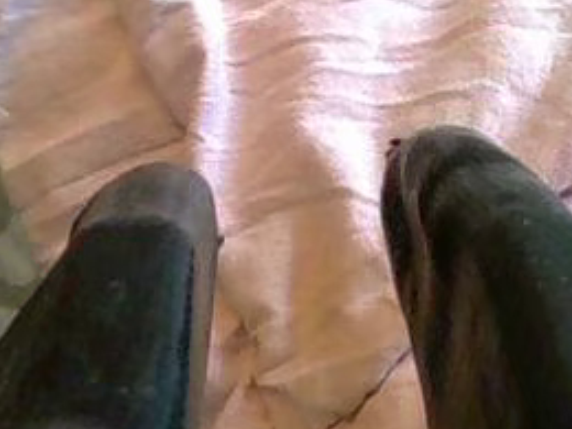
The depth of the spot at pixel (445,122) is 212 millimeters.
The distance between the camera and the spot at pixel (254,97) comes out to 224 millimeters.
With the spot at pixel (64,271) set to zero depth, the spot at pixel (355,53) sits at 148 millimeters.
